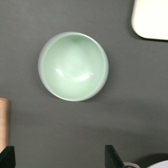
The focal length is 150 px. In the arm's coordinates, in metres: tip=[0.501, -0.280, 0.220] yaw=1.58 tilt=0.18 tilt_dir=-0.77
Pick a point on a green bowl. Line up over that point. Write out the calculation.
Green bowl: at (73, 66)
Spot straight below the gripper: (77, 102)
Offset right in the picture ≈ -0.008 m
Offset up in the picture ≈ 0.088 m
Picture right, in the arm's axes = (cos(yaw), sin(yaw)) = (cos(1.58), sin(1.58)) = (-0.009, 1.000)
Picture up, in the arm's axes = (-sin(yaw), cos(yaw)) = (-1.000, -0.009)
Move = offset right * picture right + offset up * picture up = -0.008 * (-0.009, 1.000) + 0.088 * (-1.000, -0.009) = (-0.088, -0.009) m
Goal = tip + move = (0.501, -0.280) + (-0.088, -0.009) = (0.413, -0.289) m
Distance to move = sqrt((-0.088)^2 + (-0.009)^2) = 0.088 m
Already lined up (within 0.02 m)? 0.088 >= 0.02, so no
